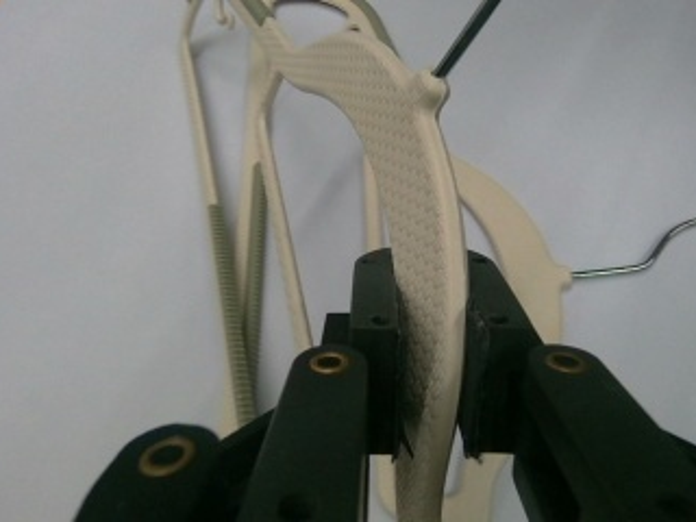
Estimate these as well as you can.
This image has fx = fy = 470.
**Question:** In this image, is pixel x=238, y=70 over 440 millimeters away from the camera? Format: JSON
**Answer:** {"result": false}

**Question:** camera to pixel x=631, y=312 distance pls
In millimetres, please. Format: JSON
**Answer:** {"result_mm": 162}

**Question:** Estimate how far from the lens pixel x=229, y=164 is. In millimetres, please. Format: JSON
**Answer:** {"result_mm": 230}

